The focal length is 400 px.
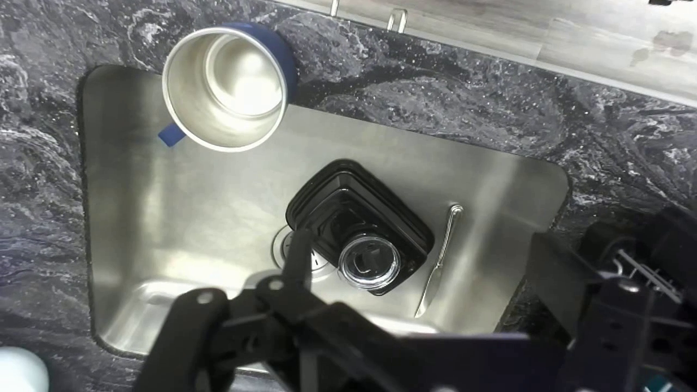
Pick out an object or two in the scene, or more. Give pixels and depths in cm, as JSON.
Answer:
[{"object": "black container", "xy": [354, 210], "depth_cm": 55.7}, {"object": "silver-coloured knife", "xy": [439, 262], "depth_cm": 64.0}]

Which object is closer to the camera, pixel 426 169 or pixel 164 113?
pixel 164 113

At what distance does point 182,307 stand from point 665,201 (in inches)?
20.34

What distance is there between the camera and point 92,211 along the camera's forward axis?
18.59 inches

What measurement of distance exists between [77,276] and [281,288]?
1.638 feet

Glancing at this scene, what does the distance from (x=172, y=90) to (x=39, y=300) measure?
1.311ft

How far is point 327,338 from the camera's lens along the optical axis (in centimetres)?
8.6

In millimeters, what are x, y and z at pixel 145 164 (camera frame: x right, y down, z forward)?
(-280, -46, 552)

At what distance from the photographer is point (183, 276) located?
2.174 feet

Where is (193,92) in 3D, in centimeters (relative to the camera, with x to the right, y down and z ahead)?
(-12.7, -8.6, 32.7)

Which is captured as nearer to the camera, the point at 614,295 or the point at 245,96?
the point at 614,295

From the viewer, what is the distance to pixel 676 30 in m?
1.113

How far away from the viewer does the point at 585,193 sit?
0.435 metres

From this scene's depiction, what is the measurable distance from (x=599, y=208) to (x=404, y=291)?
329mm

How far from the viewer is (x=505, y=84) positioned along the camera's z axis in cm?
38.1

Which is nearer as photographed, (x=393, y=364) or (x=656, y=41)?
(x=393, y=364)

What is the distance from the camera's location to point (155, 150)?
54.5 centimetres

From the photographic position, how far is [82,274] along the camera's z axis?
0.492 m
